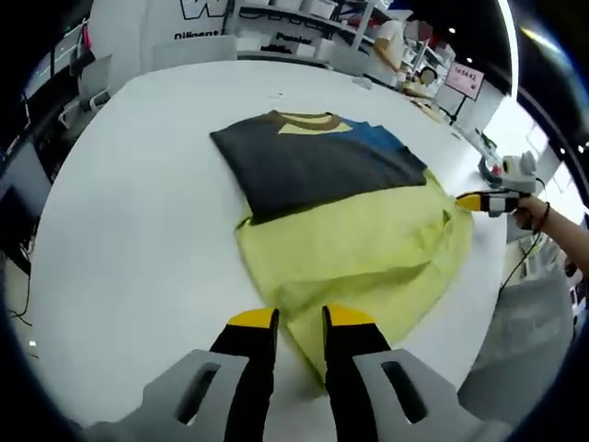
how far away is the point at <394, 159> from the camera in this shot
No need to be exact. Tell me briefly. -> I'd estimate 29 cm.
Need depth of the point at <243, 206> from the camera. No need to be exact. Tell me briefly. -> 17 cm, roughly.
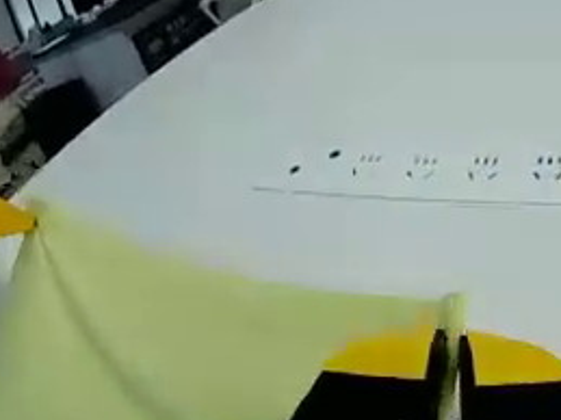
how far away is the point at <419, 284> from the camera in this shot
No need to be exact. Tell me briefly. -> I'd estimate 23 cm.
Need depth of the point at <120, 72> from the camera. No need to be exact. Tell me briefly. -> 213 cm, roughly.
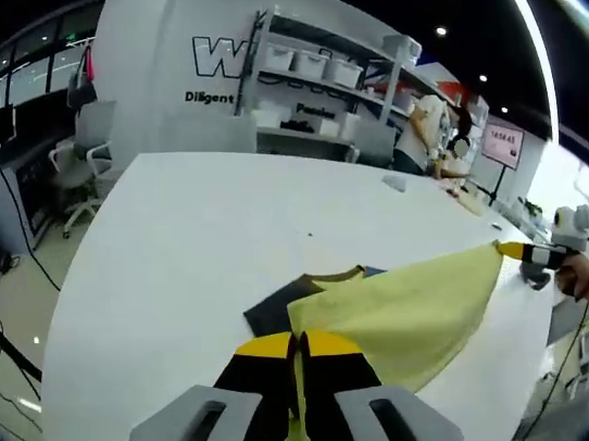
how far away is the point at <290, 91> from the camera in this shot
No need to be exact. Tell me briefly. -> I'd estimate 240 cm.
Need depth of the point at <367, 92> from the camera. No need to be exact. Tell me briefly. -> 225 cm, roughly.
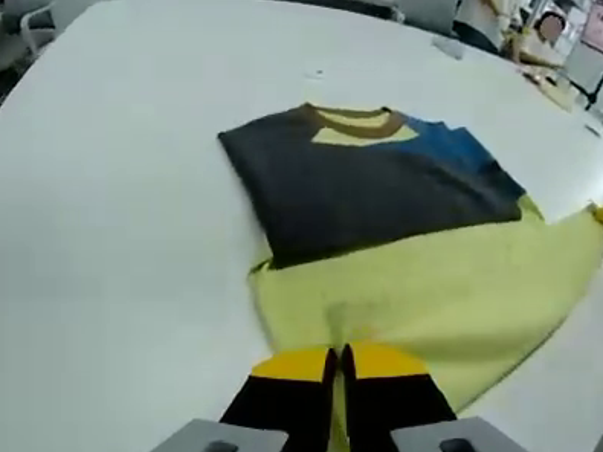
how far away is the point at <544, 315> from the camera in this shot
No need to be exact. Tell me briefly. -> I'd estimate 20 cm.
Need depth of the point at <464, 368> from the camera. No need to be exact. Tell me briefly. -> 16 cm, roughly.
